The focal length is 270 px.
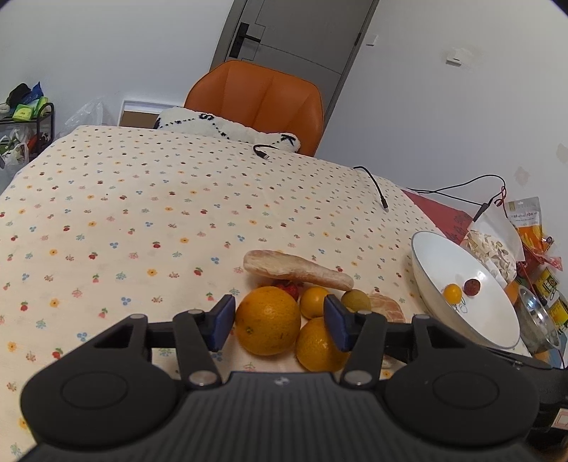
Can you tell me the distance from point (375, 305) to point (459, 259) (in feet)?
0.777

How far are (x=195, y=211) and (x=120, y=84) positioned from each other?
5.107ft

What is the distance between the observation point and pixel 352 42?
1.451m

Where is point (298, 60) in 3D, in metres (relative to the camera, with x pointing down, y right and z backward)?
(-1.105, 0.093, -1.454)

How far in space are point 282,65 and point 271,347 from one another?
1727mm

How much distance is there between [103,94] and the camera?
46.55 inches

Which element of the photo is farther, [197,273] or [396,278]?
[396,278]

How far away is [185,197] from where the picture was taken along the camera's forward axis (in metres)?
0.277

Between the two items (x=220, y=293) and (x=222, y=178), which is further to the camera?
(x=222, y=178)

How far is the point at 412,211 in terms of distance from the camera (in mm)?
523

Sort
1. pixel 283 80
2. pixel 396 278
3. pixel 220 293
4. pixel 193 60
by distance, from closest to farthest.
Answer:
1. pixel 220 293
2. pixel 396 278
3. pixel 283 80
4. pixel 193 60

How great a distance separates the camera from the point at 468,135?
0.845m

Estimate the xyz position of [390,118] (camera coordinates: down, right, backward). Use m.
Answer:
(-0.607, 0.574, -1.256)

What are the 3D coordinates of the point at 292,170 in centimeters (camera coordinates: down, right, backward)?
(-10.4, 1.5, -45.1)

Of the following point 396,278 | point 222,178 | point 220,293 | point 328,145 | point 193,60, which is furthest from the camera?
point 328,145

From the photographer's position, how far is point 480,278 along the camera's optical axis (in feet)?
1.068

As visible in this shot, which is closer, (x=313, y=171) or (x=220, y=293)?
(x=220, y=293)

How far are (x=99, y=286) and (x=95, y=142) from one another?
0.284m

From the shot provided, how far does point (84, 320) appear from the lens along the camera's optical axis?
12.7 cm

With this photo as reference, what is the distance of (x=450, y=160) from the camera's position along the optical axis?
937mm

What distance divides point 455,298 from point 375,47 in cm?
169.4

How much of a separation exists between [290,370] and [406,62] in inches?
60.84

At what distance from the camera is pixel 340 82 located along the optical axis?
1626mm
